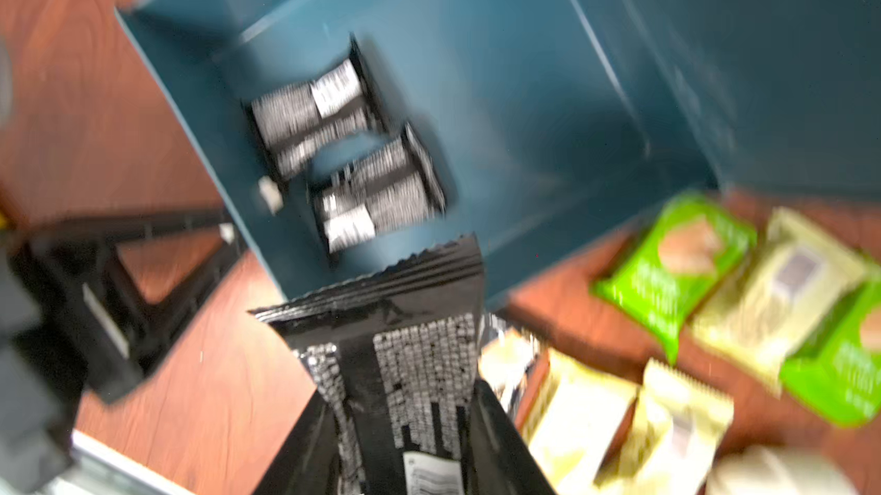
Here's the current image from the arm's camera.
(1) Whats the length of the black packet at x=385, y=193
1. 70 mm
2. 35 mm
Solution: 1. 70 mm
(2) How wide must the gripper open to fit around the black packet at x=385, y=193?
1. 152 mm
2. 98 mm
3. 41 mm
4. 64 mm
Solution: 3. 41 mm
